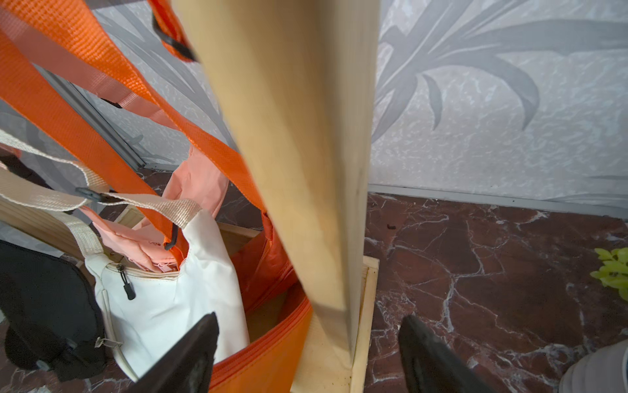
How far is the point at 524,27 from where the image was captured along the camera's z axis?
0.878 feet

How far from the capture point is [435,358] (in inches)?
2.72

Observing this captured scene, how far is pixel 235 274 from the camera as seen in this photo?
22.3cm

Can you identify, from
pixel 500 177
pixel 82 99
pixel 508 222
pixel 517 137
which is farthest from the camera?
pixel 82 99

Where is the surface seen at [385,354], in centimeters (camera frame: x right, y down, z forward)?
(11.3, 21.0, 31.7)

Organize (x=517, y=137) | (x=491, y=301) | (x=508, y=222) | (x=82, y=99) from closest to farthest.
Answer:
1. (x=491, y=301)
2. (x=517, y=137)
3. (x=508, y=222)
4. (x=82, y=99)

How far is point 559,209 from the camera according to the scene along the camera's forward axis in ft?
1.320

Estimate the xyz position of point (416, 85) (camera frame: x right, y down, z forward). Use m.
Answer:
(0.173, -0.164, 0.347)

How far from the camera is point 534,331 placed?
30.5cm

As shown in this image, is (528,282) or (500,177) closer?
(528,282)

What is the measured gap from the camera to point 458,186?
1.509 feet

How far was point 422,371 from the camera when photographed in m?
0.077

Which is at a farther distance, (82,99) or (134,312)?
(82,99)

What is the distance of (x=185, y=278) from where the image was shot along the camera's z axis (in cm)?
23.7

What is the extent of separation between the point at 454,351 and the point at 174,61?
0.654 m

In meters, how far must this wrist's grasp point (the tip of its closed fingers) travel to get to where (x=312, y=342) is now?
0.285

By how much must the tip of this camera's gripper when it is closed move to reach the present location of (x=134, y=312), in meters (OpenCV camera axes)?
(-0.214, 0.082, 0.177)

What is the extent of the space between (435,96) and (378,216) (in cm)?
21.8

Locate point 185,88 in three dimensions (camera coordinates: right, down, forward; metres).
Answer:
(-0.256, -0.216, 0.468)

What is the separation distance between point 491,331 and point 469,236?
0.142m

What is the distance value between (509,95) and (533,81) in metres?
0.027

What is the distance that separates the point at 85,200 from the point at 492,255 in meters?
0.539

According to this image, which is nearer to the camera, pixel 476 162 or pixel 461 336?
pixel 461 336

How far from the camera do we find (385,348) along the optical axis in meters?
0.321

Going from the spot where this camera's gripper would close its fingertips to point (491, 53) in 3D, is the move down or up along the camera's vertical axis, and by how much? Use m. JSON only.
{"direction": "up", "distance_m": 0.230}

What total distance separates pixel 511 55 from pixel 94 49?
43.2cm

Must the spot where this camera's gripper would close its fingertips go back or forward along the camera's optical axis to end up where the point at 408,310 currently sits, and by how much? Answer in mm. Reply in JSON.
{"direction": "forward", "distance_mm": 248}
